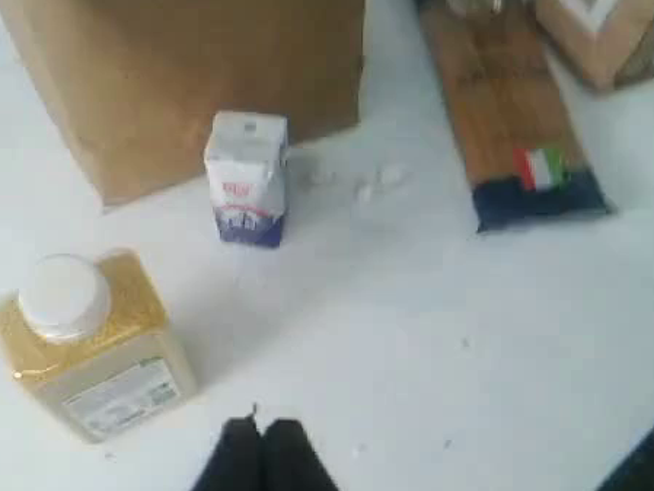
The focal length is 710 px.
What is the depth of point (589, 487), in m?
0.426
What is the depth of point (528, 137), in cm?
52.0
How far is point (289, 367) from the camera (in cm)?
47.5
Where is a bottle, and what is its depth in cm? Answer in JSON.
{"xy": [89, 341], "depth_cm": 34.5}
